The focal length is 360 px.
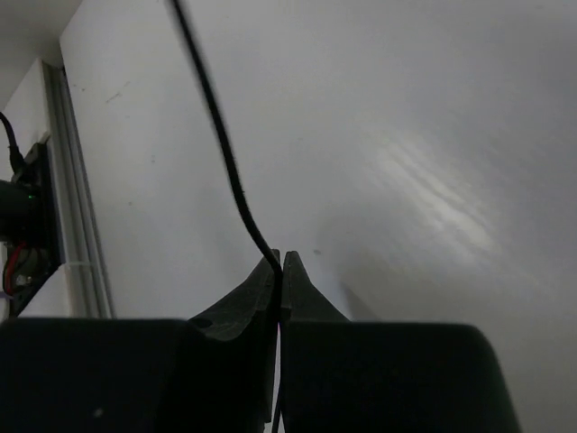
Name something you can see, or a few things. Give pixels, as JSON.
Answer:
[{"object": "cord", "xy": [224, 142]}]

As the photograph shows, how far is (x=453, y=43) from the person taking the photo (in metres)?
0.163

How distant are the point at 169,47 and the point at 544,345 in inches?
13.55

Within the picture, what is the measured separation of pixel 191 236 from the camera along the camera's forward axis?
0.762 feet

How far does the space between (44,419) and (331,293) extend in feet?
0.469

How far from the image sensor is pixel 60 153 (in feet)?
1.330

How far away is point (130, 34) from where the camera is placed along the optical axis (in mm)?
377

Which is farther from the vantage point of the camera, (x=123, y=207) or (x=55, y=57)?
(x=55, y=57)

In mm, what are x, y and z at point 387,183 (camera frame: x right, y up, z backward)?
(42, 14, -164)

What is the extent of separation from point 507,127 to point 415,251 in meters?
0.062

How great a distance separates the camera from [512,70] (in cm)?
14.5

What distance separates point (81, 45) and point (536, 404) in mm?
570

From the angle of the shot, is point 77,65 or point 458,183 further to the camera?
point 77,65

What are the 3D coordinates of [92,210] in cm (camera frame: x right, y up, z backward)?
(-19.0, 0.3, -32.6)

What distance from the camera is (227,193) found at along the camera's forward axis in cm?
22.3

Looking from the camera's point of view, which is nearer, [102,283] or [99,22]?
[102,283]

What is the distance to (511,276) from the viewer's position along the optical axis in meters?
0.127

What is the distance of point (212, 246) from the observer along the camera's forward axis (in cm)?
21.8
